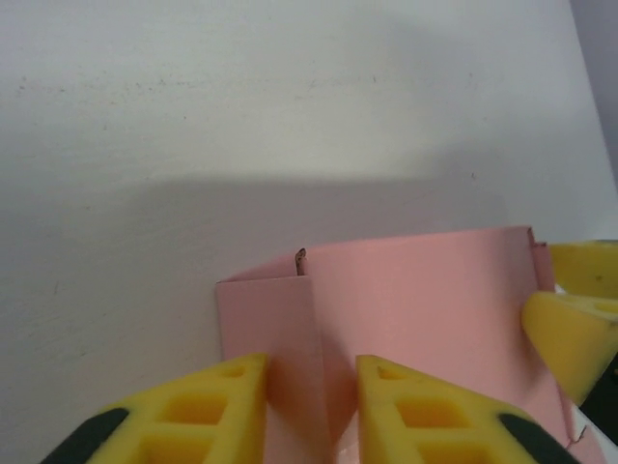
- Identify whether the box at (425,309) is left or right of the gripper in the image.
- Right for the box at (425,309).
- How much farther forward along the approach axis is the box at (425,309) than the fingertips?
- About 2.5 cm.
